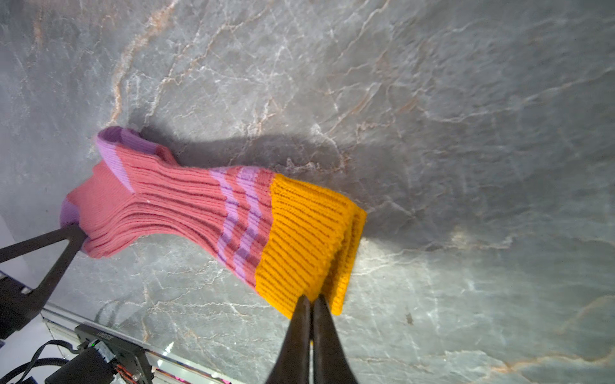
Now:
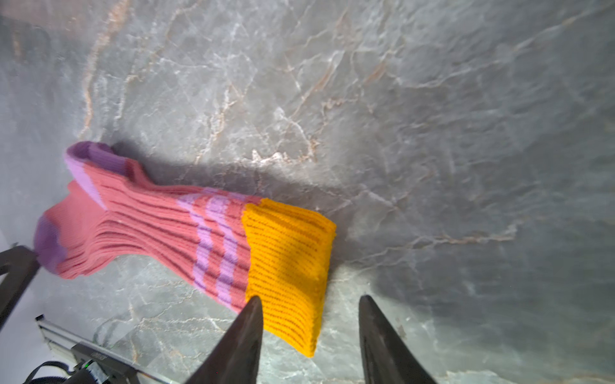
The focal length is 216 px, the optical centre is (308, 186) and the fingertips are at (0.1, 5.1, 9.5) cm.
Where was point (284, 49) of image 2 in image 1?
[326, 75]
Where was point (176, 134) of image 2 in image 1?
[210, 137]
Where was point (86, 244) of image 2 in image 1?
[110, 226]
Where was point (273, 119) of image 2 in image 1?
[309, 133]
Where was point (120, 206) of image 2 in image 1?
[150, 186]
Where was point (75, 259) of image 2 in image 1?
[97, 240]
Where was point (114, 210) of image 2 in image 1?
[142, 191]
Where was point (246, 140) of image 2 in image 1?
[281, 148]
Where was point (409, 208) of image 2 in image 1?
[426, 218]
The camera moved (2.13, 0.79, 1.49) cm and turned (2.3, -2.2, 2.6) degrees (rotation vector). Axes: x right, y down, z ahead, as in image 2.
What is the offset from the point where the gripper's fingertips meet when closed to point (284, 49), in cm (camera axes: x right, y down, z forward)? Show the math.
In image 1: (326, 75)
Lens distortion: small
With the camera's turn undone = (326, 75) rotated by (-2.3, 2.2, -2.6) degrees = (329, 85)
Parallax in x = 329 - 284 = 45 px
Pixels from centre = 329 - 308 = 21 px
Depth = (focal length * move right - pixels from centre * move ahead) / parallax = (216 * 2.13 - 21 * 1.49) / 45 = (460.08 - 31.29) / 45 = 428.79 / 45 = 9.5 cm
Right of the camera: about -1.1 cm
Down from the camera: about -5.6 cm
From the fingertips = (right, down, depth) - fingertips = (-1.1, -5.6, 9.5) - (0.1, 5.1, 9.5) = (-1.2, -10.7, 0.0) cm
Between the fingers? no
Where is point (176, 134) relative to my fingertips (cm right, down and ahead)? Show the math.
In image 1: (210, 137)
Lens distortion: small
With the camera's turn undone = (210, 137) rotated by (-2.3, 2.2, -2.6) degrees = (219, 151)
Parallax in x = 219 - 176 = 43 px
Pixels from centre = 219 - 308 = -89 px
Depth = (focal length * move right - pixels from centre * move ahead) / parallax = (216 * 2.13 - (-89) * 1.49) / 43 = (460.08 - (-132.61)) / 43 = 592.69 / 43 = 13.8 cm
Right of the camera: about -8.5 cm
Down from the camera: about -3.1 cm
From the fingertips = (right, down, depth) - fingertips = (-8.5, -3.1, 13.8) - (0.1, 5.1, 9.5) = (-8.6, -8.2, 4.3) cm
Between the fingers? no
